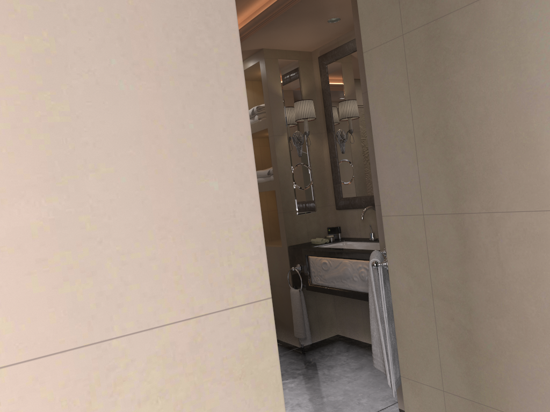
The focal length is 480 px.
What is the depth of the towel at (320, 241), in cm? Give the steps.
Edges: (310, 241), (329, 241)
Physical size ≈ 15.2 cm
Size in the image = 329 − 310 = 19 px
Depth = focal length × physical size ÷ size in the image = 480 × 15.2 ÷ 19 = 384.0 cm
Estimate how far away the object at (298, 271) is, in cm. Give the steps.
Edges: (298, 264), (299, 290)
Physical size ≈ 21.3 cm
Size in the image = √((299 − 298)² + (290 − 264)²) = 26 px
Depth = focal length × physical size ÷ size in the image = 480 × 21.3 ÷ 26 = 393.2 cm
